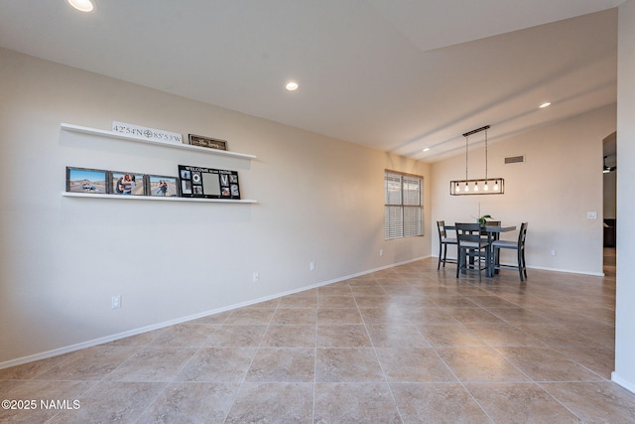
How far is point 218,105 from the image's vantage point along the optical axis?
304 cm

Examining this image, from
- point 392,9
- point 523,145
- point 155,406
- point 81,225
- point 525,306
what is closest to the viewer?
point 155,406

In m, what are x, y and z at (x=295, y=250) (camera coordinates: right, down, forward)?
(-0.34, 0.60, 3.81)

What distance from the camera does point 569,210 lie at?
4.93m

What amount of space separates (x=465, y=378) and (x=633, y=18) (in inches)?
107

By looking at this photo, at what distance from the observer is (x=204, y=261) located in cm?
294

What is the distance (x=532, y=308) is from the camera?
10.3 feet

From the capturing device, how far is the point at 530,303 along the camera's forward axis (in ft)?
10.8

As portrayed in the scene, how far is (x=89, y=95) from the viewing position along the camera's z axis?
2.29 m

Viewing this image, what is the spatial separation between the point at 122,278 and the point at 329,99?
2.99 metres

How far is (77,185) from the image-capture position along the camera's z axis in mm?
2205

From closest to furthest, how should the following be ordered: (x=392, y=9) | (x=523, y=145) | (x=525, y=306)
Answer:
1. (x=392, y=9)
2. (x=525, y=306)
3. (x=523, y=145)

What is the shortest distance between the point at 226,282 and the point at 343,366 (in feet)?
5.92

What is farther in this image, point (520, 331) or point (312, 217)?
point (312, 217)

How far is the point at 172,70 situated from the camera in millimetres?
2375

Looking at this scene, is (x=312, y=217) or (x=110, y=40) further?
(x=312, y=217)

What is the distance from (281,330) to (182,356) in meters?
0.92

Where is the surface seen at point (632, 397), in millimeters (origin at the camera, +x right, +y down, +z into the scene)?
(2085, 1228, 1638)

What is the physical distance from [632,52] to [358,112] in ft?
7.90

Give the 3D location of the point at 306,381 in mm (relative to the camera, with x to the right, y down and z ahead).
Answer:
(-83, 1239, 1807)

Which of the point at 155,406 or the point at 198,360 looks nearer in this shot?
the point at 155,406

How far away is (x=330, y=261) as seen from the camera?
171 inches

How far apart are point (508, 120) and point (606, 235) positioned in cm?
751
